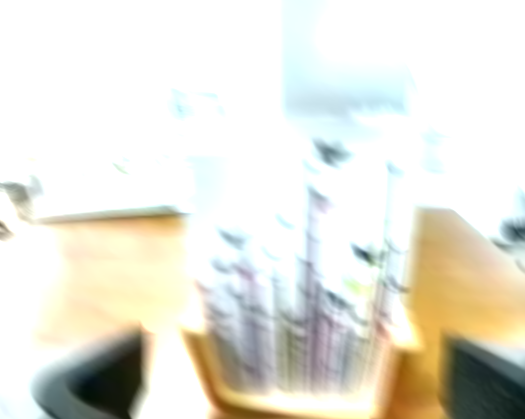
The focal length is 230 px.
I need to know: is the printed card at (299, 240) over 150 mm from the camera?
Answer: No.
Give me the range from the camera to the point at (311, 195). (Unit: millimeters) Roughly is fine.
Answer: It's about 85 mm away.
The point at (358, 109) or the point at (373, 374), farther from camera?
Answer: It's the point at (358, 109).
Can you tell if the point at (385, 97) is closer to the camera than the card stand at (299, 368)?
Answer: No.
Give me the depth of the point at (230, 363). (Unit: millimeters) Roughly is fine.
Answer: 109 mm.
